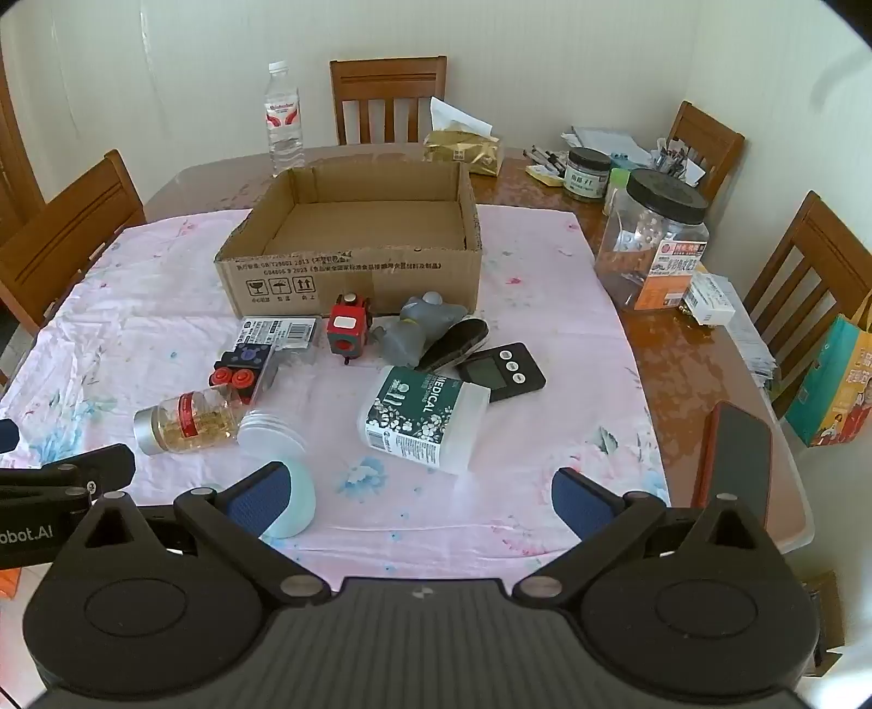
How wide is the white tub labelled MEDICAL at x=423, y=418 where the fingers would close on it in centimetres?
7.6
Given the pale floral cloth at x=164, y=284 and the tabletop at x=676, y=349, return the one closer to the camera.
tabletop
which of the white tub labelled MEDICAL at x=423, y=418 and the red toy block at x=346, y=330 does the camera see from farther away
red toy block
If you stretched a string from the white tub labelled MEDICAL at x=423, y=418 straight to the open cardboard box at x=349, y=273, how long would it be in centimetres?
15.8
